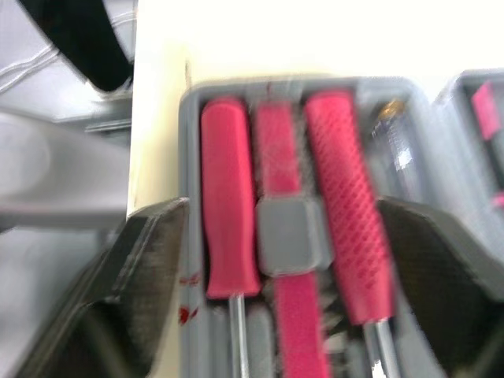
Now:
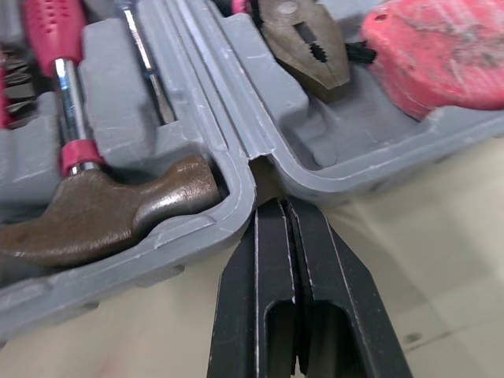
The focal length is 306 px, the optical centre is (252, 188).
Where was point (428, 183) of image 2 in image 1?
out of view
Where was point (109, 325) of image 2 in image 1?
out of view
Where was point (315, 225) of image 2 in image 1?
on the gripper
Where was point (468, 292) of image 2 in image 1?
out of view
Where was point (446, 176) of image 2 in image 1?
out of view
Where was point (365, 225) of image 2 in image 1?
out of view
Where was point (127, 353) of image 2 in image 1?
out of view
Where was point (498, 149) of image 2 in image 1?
out of view
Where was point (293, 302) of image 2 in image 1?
on the gripper
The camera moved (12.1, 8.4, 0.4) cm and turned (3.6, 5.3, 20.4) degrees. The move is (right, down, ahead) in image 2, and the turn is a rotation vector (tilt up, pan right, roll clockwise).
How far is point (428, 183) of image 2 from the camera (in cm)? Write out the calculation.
Same point in image 1: out of view, so can't triangulate
Depth by eye ≈ 10.7 cm
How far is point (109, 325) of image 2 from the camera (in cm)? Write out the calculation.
Same point in image 1: out of view, so can't triangulate
Depth by eye ≈ 9.4 cm
